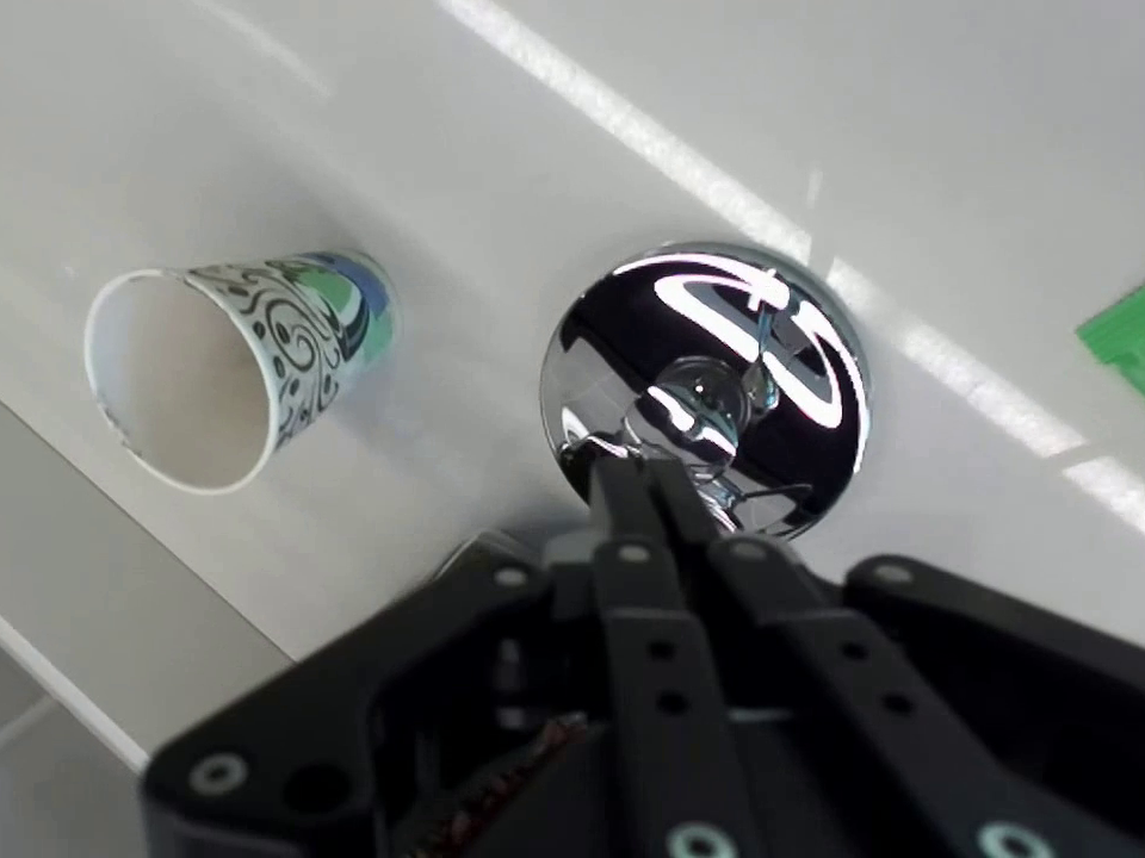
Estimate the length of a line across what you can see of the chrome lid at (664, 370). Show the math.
True size: about 12.5 cm
Edge pixels: (551, 343), (868, 419)
Apparent size = sqrt((868 - 551)^2 + (419 - 343)^2) = 326 px
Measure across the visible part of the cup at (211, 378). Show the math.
True size: about 11.5 cm
Edge pixels: (94, 390), (377, 362)
Apparent size = sqrt((377 - 94)^2 + (390 - 362)^2) = 284 px
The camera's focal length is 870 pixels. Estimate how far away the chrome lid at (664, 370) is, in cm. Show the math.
Distance from the camera = focal length * true size / apparent size = 870 * 12.5 / 326 = 33.4 cm
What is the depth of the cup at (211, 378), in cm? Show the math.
Distance from the camera = focal length * true size / apparent size = 870 * 11.5 / 284 = 35.2 cm
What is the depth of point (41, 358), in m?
0.530
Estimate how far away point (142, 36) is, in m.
0.415
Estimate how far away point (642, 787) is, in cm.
7.4
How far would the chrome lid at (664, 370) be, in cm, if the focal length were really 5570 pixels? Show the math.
Distance from the camera = focal length * true size / apparent size = 5570 * 12.5 / 326 = 213.6 cm
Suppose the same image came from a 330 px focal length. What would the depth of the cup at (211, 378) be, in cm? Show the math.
Distance from the camera = focal length * true size / apparent size = 330 * 11.5 / 284 = 13.4 cm
